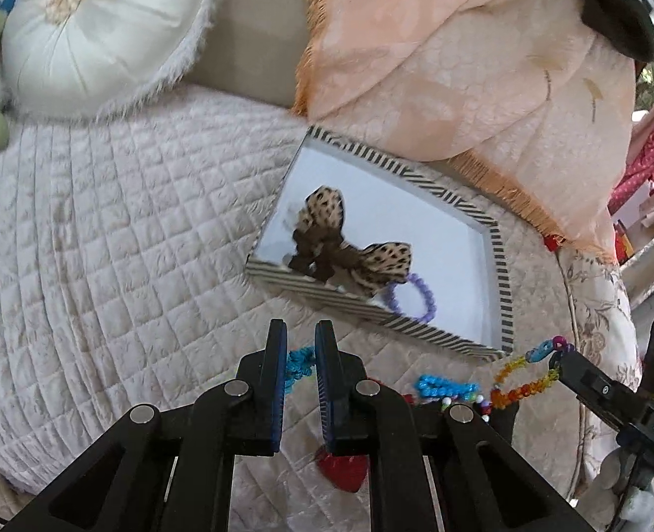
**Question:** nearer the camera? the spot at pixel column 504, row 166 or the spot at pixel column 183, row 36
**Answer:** The spot at pixel column 183, row 36.

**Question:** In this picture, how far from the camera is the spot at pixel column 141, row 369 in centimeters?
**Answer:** 20.5 centimeters.

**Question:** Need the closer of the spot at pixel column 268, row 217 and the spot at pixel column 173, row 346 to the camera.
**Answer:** The spot at pixel column 173, row 346.

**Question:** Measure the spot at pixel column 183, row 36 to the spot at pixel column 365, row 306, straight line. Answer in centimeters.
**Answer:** 39.8 centimeters.

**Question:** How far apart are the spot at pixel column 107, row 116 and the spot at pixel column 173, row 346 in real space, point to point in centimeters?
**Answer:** 32.9 centimeters.

